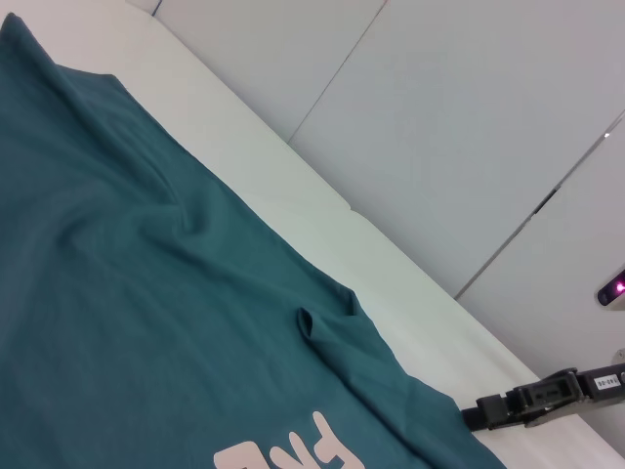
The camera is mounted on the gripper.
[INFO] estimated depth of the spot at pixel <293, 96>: 100.1 centimetres
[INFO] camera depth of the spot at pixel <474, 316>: 87.0 centimetres
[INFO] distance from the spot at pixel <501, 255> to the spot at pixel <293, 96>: 42.6 centimetres
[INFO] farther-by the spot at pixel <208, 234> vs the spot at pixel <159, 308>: 11.4 centimetres
